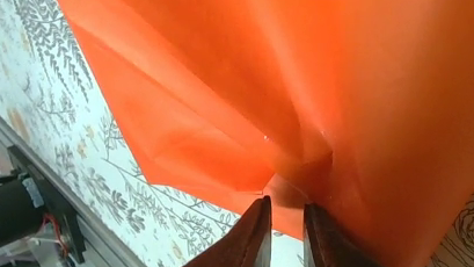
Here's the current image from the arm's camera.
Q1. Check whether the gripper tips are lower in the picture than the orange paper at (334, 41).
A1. Yes.

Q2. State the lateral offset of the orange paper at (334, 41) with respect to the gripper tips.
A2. 0.012 meters right or so.

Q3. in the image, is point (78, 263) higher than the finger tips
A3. No.

